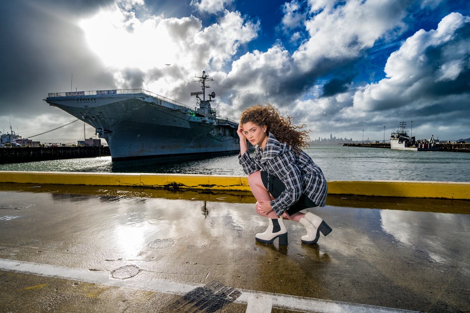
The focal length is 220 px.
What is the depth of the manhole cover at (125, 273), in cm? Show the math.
Edges: (111, 276), (139, 268)
Real span ≈ 22.3 cm
Apparent span = sqrt((139 - 111)^2 + (276 - 268)^2) = 29 px
Distance from the camera = focal length * real span / apparent span = 220 * 22.3 / 29 = 169.2 cm
